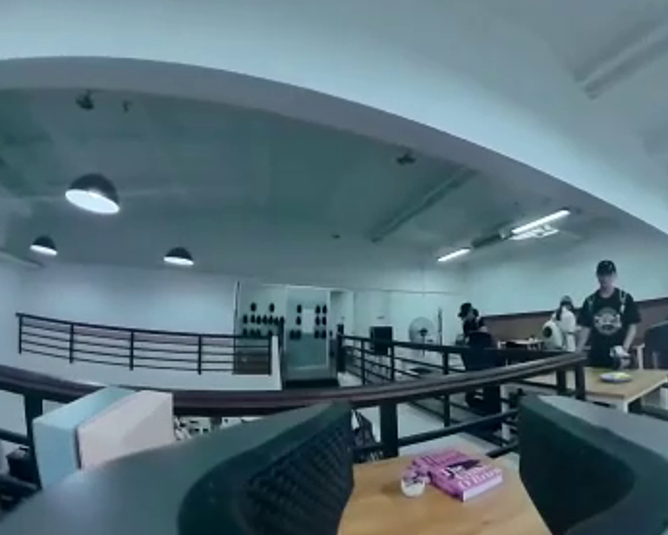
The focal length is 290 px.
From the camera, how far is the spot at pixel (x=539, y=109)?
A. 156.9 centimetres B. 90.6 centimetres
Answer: A
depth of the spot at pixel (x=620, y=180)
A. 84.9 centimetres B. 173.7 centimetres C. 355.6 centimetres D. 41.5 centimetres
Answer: B
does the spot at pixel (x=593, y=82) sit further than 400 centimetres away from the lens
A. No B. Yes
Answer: A
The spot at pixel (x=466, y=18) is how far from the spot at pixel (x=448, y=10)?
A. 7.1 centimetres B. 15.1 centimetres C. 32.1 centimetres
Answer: B
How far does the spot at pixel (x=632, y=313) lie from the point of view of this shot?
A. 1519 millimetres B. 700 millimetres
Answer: A
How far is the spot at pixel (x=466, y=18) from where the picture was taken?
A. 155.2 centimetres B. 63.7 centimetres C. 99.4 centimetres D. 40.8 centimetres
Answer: A
